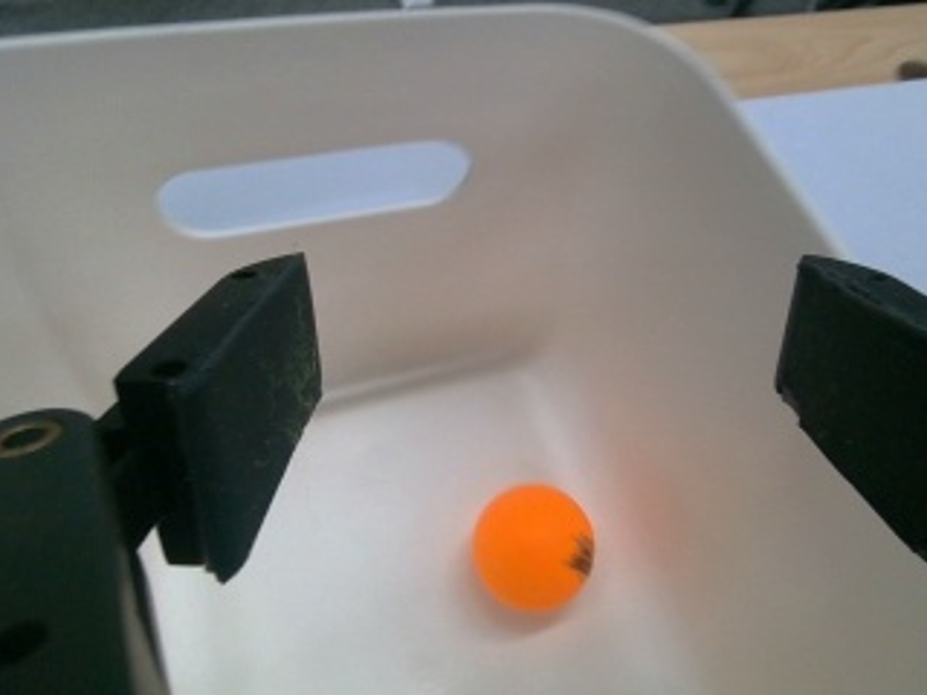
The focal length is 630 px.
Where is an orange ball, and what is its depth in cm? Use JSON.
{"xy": [534, 542], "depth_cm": 20.7}
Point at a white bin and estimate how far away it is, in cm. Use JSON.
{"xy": [554, 308], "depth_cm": 24.0}
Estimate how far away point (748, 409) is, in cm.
16.3
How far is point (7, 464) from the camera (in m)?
0.062
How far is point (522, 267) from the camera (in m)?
0.221
